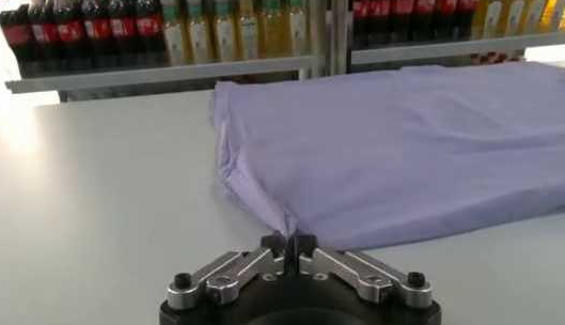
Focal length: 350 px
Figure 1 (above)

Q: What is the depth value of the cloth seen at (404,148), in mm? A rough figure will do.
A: Looks like 348 mm.
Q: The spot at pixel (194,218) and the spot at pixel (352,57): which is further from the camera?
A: The spot at pixel (352,57).
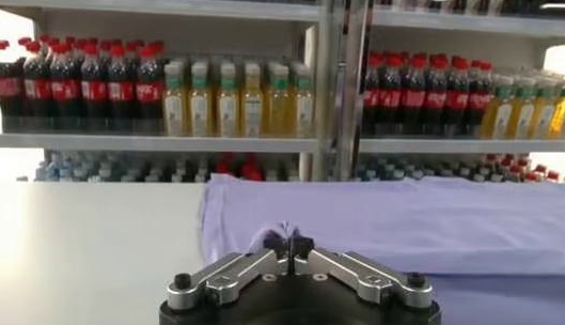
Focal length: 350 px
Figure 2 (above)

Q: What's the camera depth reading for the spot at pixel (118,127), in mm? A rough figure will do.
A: Somewhere near 925 mm.
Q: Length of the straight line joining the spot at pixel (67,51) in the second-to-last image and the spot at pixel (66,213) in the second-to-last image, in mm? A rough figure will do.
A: Just about 874 mm.
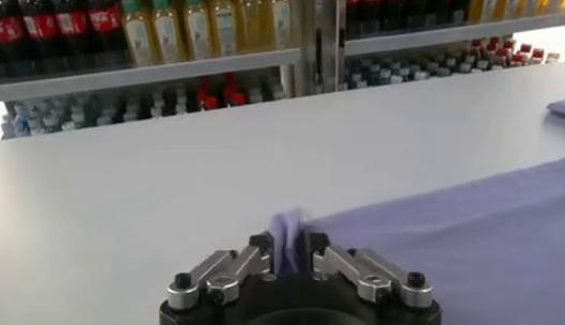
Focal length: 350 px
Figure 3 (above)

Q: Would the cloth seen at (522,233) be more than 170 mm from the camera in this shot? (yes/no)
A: yes
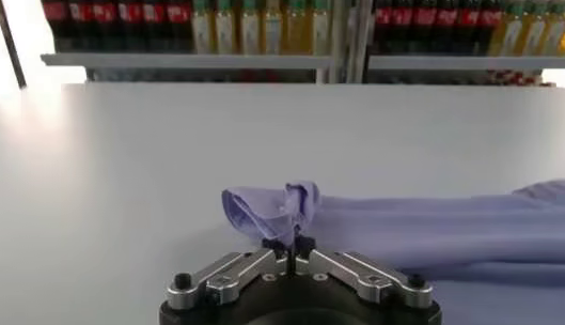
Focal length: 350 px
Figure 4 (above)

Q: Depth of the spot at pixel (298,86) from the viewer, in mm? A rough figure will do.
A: 584 mm, roughly.
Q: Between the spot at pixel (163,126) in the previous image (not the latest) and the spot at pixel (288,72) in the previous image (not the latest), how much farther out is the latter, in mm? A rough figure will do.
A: 725 mm, approximately.
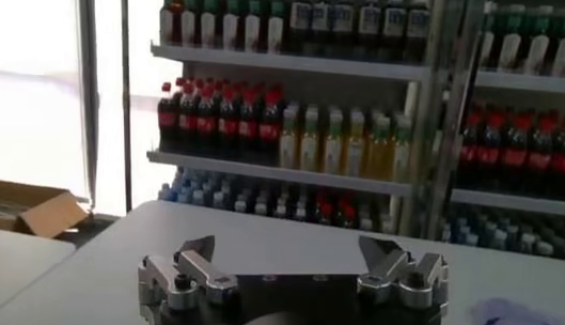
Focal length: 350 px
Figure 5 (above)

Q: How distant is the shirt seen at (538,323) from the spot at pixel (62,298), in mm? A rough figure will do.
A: Roughly 567 mm.
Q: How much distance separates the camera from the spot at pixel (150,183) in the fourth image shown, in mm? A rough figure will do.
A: That's 328 mm.
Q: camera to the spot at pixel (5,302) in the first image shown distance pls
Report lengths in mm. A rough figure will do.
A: Approximately 198 mm.
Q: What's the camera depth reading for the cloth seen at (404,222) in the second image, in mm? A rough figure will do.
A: Depth: 379 mm.
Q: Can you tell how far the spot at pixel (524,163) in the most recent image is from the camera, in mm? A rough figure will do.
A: Roughly 1088 mm from the viewpoint.
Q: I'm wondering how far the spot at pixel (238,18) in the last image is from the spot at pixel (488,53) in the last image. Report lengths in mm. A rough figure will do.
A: It comes to 754 mm.
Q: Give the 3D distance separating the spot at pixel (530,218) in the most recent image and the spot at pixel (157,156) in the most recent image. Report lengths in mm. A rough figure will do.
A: About 1361 mm.
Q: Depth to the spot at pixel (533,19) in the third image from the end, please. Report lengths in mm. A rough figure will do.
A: I'd say 1052 mm.
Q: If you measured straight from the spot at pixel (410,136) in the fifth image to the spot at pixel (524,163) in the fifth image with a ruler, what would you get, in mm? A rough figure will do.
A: Roughly 346 mm.
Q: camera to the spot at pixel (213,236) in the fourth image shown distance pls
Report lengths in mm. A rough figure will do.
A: The camera is 271 mm from the spot at pixel (213,236) in the fourth image shown.
